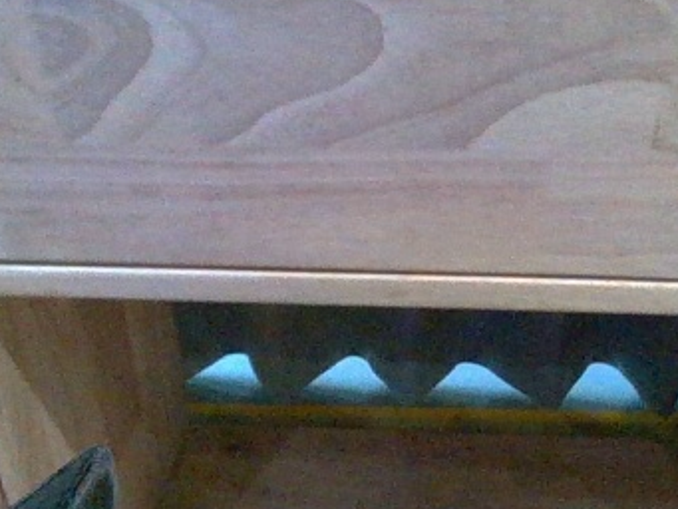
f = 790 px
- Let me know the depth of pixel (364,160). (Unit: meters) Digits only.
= 0.369
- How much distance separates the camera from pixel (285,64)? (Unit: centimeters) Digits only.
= 34.8
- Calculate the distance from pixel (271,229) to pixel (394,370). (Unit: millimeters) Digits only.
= 384
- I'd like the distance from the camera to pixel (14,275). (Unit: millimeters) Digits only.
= 430
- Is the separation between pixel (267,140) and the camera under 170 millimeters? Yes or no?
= No.
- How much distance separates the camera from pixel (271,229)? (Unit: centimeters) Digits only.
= 39.7
